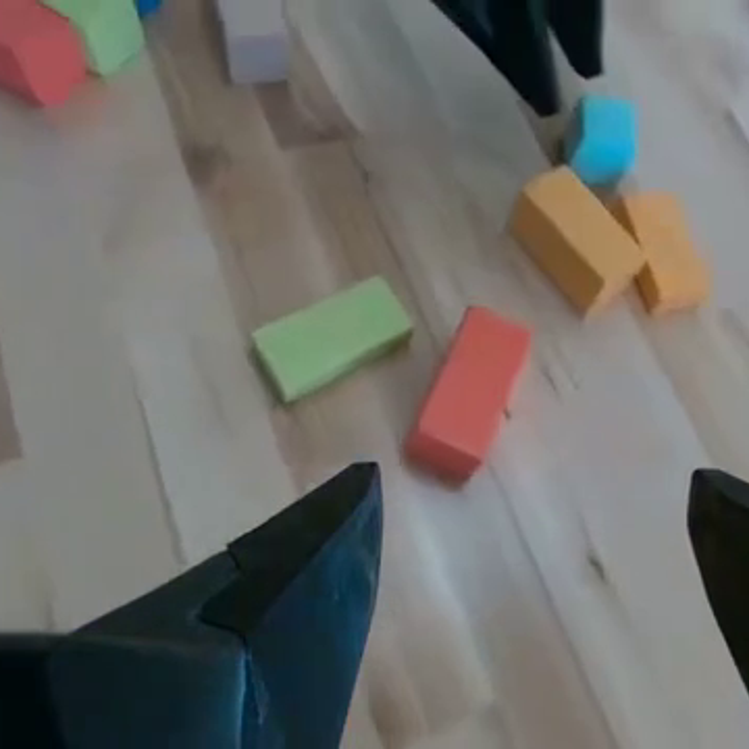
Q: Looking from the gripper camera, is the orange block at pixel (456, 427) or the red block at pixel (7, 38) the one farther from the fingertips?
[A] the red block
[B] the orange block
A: A
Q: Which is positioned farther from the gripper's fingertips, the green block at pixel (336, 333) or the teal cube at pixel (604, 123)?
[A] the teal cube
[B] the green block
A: A
